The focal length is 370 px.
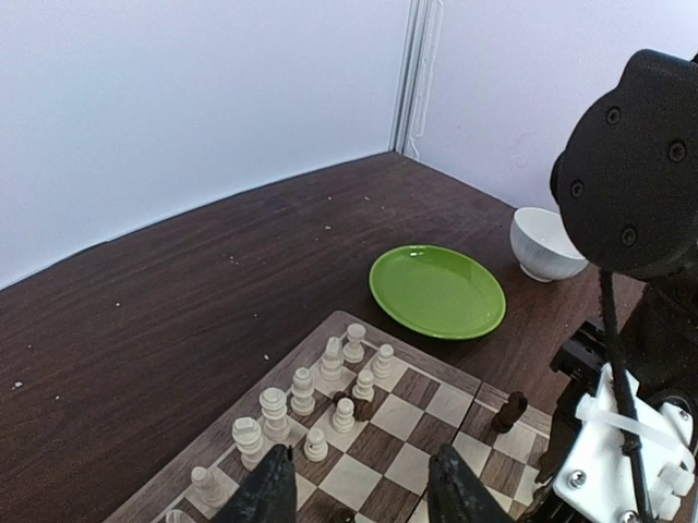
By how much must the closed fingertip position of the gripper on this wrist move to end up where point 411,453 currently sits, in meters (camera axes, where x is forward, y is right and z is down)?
(0.134, 0.034, 0.070)

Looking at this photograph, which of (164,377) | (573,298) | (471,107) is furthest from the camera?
(471,107)

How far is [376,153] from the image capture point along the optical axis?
790mm

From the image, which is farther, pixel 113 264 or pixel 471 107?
pixel 471 107

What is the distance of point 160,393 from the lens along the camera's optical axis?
10.31 inches

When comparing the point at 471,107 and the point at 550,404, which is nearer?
the point at 550,404

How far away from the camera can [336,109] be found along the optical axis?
2.089 ft

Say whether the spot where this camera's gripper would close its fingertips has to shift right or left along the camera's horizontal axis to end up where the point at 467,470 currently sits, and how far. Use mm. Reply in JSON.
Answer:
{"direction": "right", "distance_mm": 24}

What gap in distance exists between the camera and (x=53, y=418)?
217 mm

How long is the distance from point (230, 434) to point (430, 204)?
466mm

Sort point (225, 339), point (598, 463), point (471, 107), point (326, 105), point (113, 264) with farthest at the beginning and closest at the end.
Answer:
point (471, 107) → point (326, 105) → point (113, 264) → point (225, 339) → point (598, 463)

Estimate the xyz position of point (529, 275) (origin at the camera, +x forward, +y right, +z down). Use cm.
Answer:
(45.1, 22.5, 0.4)

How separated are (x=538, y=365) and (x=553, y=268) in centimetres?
13.3

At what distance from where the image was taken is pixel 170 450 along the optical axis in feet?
0.74

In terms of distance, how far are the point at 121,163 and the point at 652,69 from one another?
524 mm

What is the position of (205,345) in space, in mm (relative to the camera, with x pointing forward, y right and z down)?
(310, -140, 67)

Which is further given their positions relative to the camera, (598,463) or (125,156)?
(125,156)

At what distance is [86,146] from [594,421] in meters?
0.54

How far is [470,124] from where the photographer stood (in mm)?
686

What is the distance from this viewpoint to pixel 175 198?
492mm

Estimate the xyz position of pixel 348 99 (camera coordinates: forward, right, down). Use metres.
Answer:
(0.646, -0.021, -0.327)

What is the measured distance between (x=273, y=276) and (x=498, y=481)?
0.983ft

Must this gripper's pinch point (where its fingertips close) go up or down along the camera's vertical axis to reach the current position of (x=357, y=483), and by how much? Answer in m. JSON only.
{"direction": "down", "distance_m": 0.081}

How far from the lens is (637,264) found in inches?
3.07

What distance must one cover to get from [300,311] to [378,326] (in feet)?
0.26

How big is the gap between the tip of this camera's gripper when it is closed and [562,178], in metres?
0.11

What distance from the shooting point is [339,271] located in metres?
0.42
